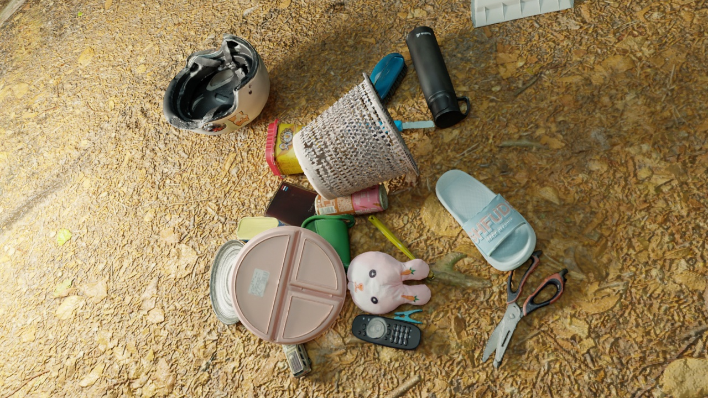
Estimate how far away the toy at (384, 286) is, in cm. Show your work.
Edge pixels: (347, 288), (429, 288)
Real span across the view ≈ 15.6 cm
Span in pixels = 429 - 347 = 82 px
Focal length ≈ 510 px
Distance = focal length · real span / span in pixels = 510 · 15.6 / 82 = 97.0 cm
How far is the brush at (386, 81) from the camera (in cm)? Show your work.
Edge pixels: (403, 56), (377, 94)
Real span across the view ≈ 10.5 cm
Span in pixels = √((403 - 377)² + (94 - 56)²) = 46 px
Distance = focal length · real span / span in pixels = 510 · 10.5 / 46 = 116.4 cm
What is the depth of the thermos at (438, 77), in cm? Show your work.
Edge pixels: (418, 27), (456, 123)
Real span across the view ≈ 23.0 cm
Span in pixels = √((456 - 418)² + (123 - 27)²) = 103 px
Distance = focal length · real span / span in pixels = 510 · 23.0 / 103 = 113.9 cm
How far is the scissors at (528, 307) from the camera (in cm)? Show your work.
Edge pixels: (565, 269), (482, 362)
Real span across the view ≈ 21.8 cm
Span in pixels = √((565 - 482)² + (362 - 269)²) = 125 px
Distance = focal length · real span / span in pixels = 510 · 21.8 / 125 = 88.9 cm
